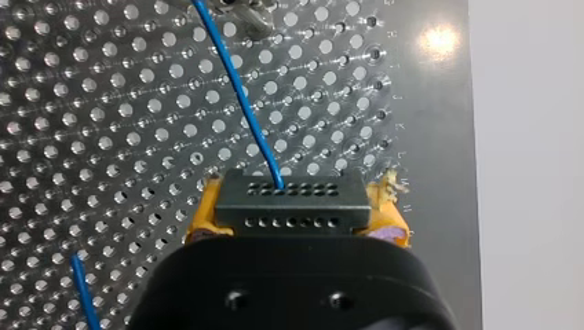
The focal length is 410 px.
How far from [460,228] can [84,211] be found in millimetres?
289

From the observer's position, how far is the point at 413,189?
1.062 ft

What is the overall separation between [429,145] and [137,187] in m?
0.219

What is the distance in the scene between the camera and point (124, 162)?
0.298 meters

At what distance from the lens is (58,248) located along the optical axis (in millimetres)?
315

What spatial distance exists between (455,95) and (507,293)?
0.610 feet

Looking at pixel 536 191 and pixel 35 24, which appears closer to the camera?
pixel 35 24

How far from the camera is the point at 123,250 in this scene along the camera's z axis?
31.5 centimetres

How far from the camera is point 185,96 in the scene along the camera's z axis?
0.288 meters

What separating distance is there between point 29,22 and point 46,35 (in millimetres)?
13

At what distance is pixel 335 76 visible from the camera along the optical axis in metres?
0.301

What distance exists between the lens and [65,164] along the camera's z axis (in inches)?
11.71

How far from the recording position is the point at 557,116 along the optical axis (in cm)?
32.4

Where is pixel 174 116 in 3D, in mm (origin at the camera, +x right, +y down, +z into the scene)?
(-84, -42, 291)

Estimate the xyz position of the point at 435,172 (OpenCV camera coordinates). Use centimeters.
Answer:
(10.9, -0.3, 31.9)

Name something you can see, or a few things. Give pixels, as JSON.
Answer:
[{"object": "black connector", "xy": [289, 202]}]
